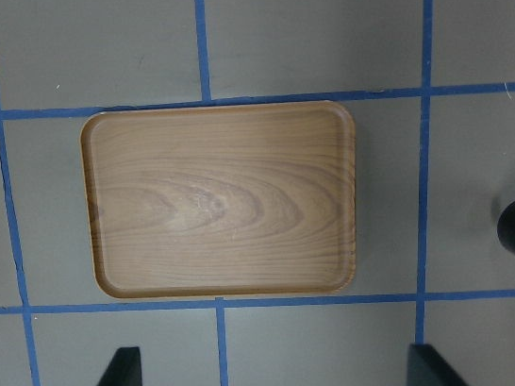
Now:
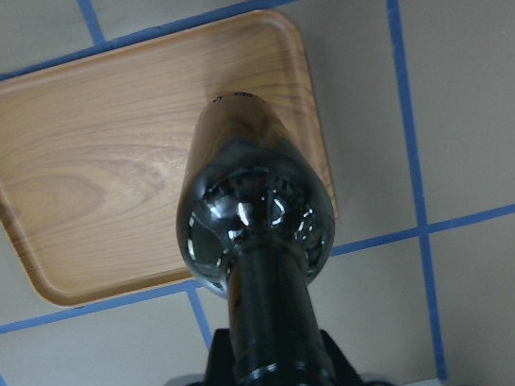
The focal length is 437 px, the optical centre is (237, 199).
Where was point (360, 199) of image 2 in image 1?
[375, 260]
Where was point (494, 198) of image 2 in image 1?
[481, 282]
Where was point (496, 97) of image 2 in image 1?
[491, 201]
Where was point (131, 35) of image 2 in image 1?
[230, 98]
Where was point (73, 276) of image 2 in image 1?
[128, 275]
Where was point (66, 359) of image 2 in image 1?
[98, 348]
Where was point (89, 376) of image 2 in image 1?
hidden
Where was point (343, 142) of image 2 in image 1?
[370, 211]
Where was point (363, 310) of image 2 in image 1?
[361, 358]
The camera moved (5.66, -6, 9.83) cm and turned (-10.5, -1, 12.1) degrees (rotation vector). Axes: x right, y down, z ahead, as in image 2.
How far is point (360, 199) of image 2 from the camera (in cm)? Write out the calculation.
Same point in image 1: (375, 260)
Lens distortion: small
Corrected for the turn = (375, 260) rotated by (10.5, 1, -12.1) degrees = (384, 149)
Disparity in y = 149 − 199 = -50 px
Pixels from centre = 149 − 199 = -50 px
Depth = (focal length × move down − pixels from centre × move ahead) / disparity = (437 × (-6) − (-50) × 9.83) / (-50) = (-2622 − (-491.5)) / (-50) = -2130.5 / (-50) = 42.6 cm
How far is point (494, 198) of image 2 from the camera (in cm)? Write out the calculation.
Same point in image 1: (481, 282)
Lens distortion: small
Corrected for the turn = (481, 282) rotated by (10.5, 1, -12.1) degrees = (493, 148)
Disparity in y = 148 − 198 = -50 px
Pixels from centre = 148 − 199 = -51 px
Depth = (focal length × move down − pixels from centre × move ahead) / disparity = (437 × (-6) − (-51) × 9.83) / (-50) = (-2622 − (-501.33)) / (-50) = -2120.67 / (-50) = 42.4 cm
